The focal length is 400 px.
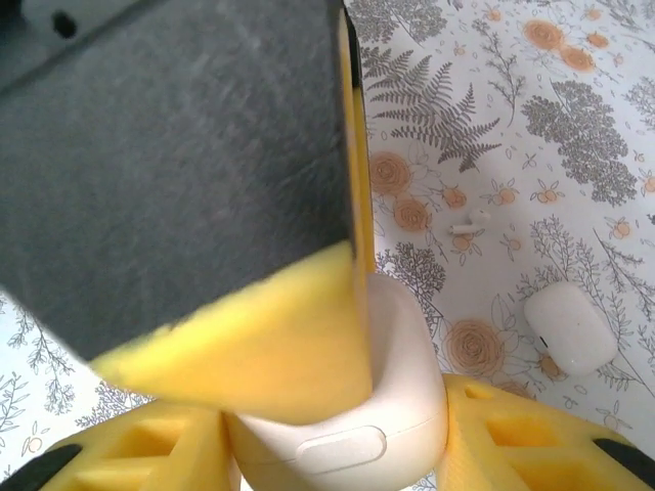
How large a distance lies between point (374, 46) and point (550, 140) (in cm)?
18.1

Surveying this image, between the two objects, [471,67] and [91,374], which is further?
[471,67]

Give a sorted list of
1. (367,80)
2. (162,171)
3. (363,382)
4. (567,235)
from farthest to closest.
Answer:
(367,80) > (567,235) > (363,382) > (162,171)

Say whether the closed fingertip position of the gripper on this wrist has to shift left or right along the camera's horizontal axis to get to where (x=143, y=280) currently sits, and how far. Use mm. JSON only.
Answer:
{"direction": "left", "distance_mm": 24}

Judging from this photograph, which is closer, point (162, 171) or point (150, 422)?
point (162, 171)

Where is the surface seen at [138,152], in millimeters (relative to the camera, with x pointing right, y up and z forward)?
(-22, 11, 46)

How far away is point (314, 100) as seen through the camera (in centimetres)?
4.6

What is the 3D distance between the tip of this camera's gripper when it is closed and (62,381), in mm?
234

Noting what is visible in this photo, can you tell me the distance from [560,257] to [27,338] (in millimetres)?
379

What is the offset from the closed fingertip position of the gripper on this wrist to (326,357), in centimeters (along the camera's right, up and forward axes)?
(-0.2, 1.9, -3.4)

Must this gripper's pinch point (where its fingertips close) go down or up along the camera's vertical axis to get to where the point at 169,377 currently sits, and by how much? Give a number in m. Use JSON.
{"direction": "up", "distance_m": 0.019}

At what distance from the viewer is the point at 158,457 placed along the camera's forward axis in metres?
0.06

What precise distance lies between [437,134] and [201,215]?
0.32m

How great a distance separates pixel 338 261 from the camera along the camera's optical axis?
50 millimetres

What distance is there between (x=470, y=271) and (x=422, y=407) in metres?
0.24

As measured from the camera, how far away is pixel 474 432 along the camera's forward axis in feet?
0.22

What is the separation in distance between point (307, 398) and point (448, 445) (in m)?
0.03

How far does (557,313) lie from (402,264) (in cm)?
10.8

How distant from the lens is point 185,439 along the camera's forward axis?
65 millimetres

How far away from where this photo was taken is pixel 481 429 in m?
0.07

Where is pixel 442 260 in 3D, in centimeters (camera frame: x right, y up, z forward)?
(8.3, -1.1, 29.6)

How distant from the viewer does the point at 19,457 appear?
23.1cm

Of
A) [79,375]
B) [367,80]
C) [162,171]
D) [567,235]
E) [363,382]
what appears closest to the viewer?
[162,171]

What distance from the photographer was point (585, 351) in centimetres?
25.8

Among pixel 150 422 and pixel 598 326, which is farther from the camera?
pixel 598 326

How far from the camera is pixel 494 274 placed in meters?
0.29

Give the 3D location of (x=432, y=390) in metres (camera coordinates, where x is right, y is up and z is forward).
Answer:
(0.020, -0.029, 0.078)
